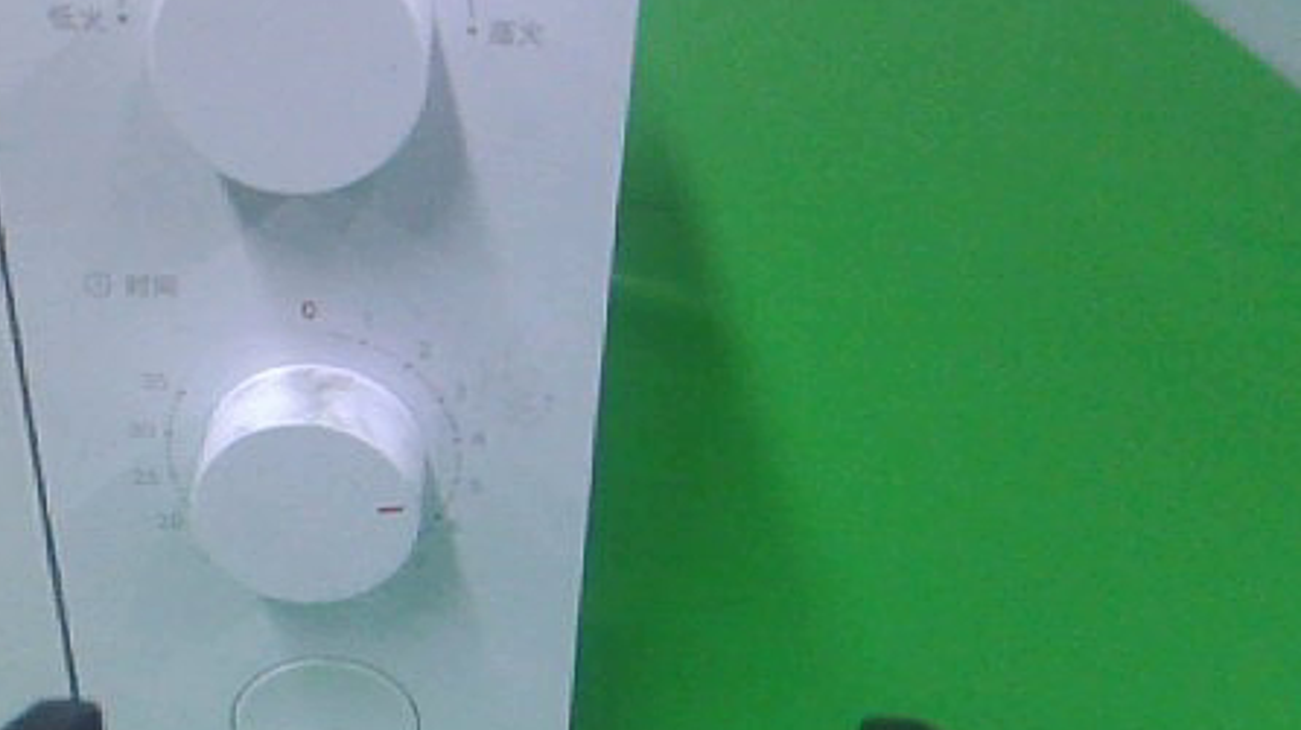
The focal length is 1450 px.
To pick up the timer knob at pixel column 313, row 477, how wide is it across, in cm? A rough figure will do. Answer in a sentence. The timer knob at pixel column 313, row 477 is approximately 4 centimeters in width.
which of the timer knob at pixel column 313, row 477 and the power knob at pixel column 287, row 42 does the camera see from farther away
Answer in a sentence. Between the timer knob at pixel column 313, row 477 and the power knob at pixel column 287, row 42, the greater distance from the camera belongs to the timer knob.
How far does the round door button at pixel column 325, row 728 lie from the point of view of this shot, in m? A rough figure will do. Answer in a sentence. The distance between the lens and the round door button at pixel column 325, row 728 is 0.28 meters.
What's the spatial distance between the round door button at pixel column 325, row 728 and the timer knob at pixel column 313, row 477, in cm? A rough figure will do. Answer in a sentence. The 3D distance between the round door button at pixel column 325, row 728 and the timer knob at pixel column 313, row 477 comes to 7 centimeters.
